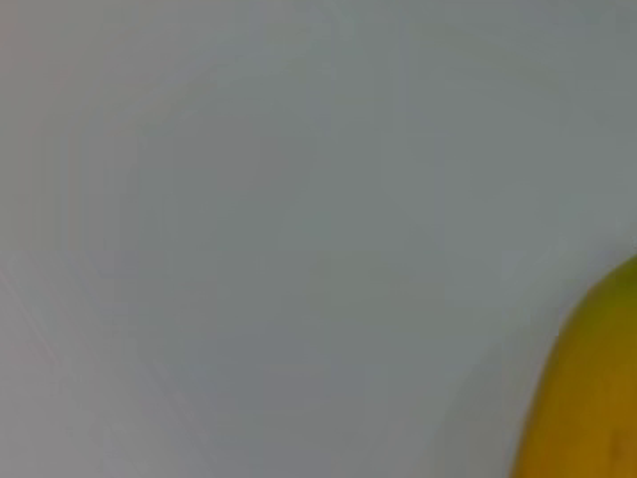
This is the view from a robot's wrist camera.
Operator: Depth estimate for the spot at column 153, row 146, please. (Unit: cm) Return JSON.
Robot: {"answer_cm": 31.6}
Operator: From where the camera is, is the spot at column 388, row 393 the more distant one compared to the white table at pixel column 209, row 242? Return JSON.
Robot: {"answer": false}
Operator: Where along the depth axis is the spot at column 502, row 70, counting from the camera (cm)? Return JSON.
Robot: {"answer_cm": 29.0}
Operator: Can you tell how far the spot at column 467, row 301 is from the camera (cm)? Return JSON.
Robot: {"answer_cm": 25.7}
Operator: The spot at column 515, row 96 — depth (cm)? Return JSON.
Robot: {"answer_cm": 28.4}
Operator: Find the distance between the spot at column 451, row 93 and the camera. (Unit: cm) Return JSON.
Robot: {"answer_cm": 29.2}
Operator: depth of the spot at column 34, row 395
(Unit: cm) Return JSON.
Robot: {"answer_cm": 28.2}
